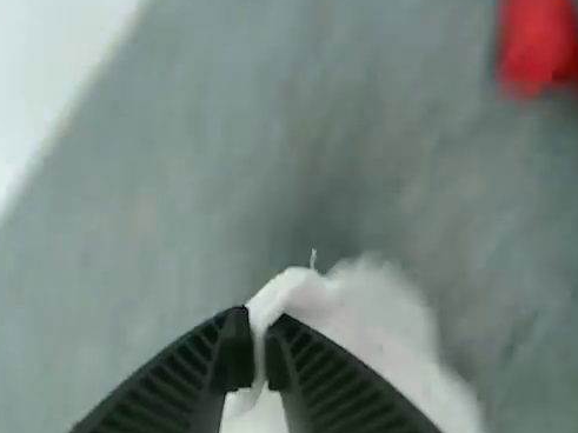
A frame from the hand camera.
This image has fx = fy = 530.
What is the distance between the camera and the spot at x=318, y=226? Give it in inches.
It's roughly 12.9 inches from the lens.
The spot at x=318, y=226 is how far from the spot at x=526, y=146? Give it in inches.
It comes to 5.0 inches.
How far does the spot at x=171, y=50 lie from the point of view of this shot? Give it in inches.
15.8 inches, roughly.
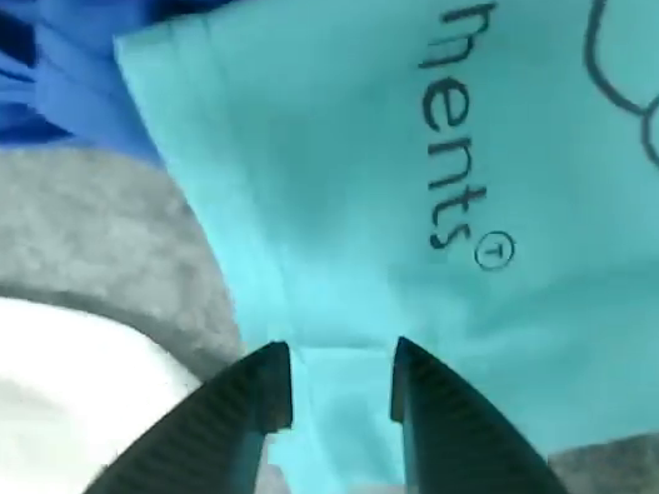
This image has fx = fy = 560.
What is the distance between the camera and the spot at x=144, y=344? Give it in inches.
It's roughly 6.5 inches from the lens.
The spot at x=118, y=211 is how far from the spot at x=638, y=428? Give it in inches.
It comes to 6.8 inches.
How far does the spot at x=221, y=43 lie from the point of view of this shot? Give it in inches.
4.6 inches, roughly.
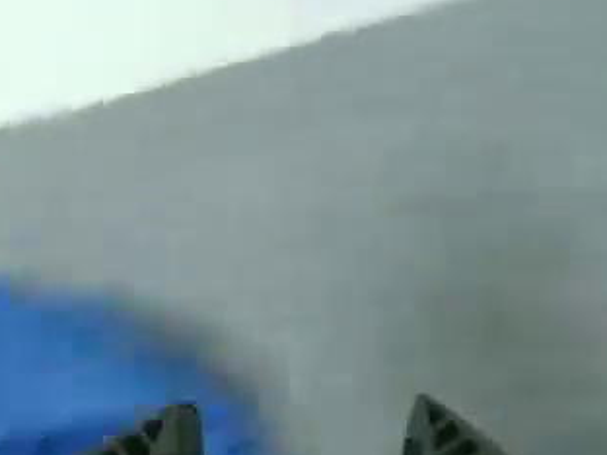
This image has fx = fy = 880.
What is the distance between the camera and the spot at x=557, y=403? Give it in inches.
It's roughly 14.1 inches from the lens.
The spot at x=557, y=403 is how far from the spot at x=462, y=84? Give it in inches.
It comes to 6.5 inches.
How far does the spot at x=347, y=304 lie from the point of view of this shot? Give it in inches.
15.3 inches, roughly.
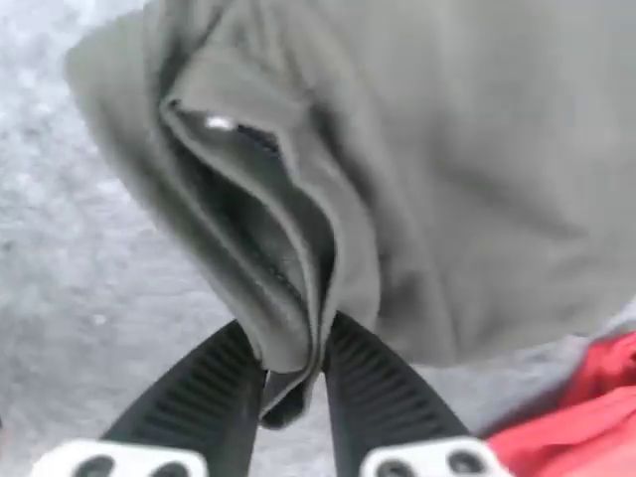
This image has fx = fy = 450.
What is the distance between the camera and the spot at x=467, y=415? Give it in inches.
It's roughly 8.1 inches from the lens.
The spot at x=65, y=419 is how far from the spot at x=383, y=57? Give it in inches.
It comes to 6.3 inches.
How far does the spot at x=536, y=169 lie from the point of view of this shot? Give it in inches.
6.0 inches, roughly.
